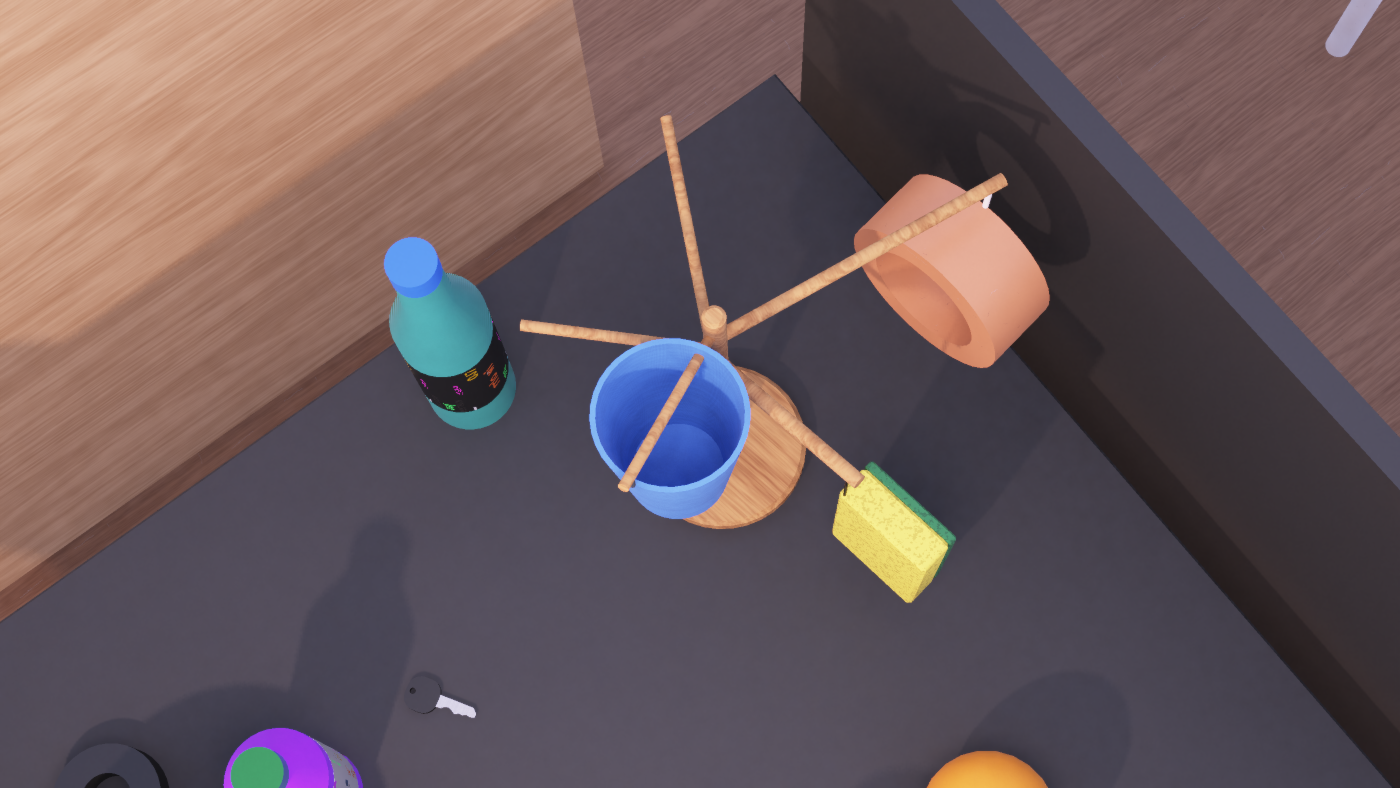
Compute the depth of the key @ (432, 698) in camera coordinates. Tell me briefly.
About 46.4 in from the camera.
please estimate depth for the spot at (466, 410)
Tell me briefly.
Close to 47.0 in.
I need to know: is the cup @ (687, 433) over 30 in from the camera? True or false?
True
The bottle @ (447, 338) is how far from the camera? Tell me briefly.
42.8 in from the camera.
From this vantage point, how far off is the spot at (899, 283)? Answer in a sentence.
That's 44.4 in.
